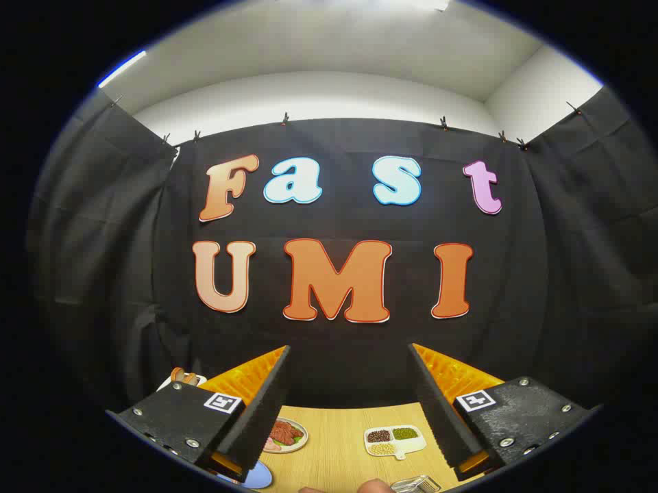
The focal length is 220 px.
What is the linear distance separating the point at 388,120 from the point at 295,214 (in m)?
0.668

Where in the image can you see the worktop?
[339, 444]

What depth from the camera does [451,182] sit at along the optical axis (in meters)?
0.752

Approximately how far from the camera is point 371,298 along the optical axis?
69.1 cm

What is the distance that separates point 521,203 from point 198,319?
1.521 metres

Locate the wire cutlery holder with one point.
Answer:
[416, 485]

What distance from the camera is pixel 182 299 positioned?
2.686ft

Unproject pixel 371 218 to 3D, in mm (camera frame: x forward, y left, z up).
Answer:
(745, -141, 111)

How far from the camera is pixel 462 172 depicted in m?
0.760

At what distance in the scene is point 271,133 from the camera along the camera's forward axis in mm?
893

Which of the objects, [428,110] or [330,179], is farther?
[428,110]

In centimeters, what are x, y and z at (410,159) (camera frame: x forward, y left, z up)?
(78.9, -31.5, 40.0)

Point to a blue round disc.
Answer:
(258, 474)

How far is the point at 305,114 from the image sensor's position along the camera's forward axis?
0.962 metres

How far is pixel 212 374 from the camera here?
75.2 centimetres

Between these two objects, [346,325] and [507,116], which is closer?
[346,325]

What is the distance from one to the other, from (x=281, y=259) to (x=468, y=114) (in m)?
1.434

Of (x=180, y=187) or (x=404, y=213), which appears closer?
(x=404, y=213)

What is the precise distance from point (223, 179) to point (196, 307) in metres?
0.636

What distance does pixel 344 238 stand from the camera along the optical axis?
73.9 cm
